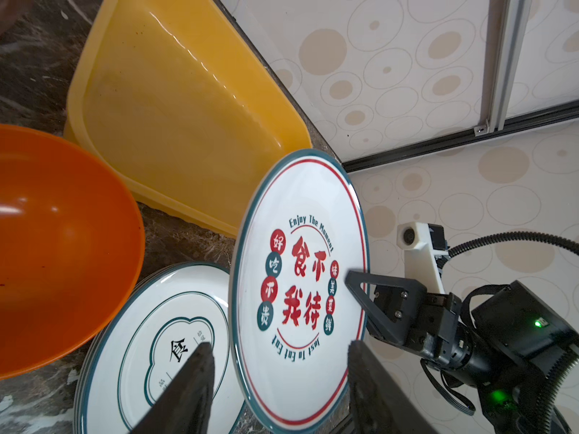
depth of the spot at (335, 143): 32.7 inches
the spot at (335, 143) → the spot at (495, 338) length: 26.3 inches
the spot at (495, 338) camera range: 10.6 inches
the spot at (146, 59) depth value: 10.9 inches
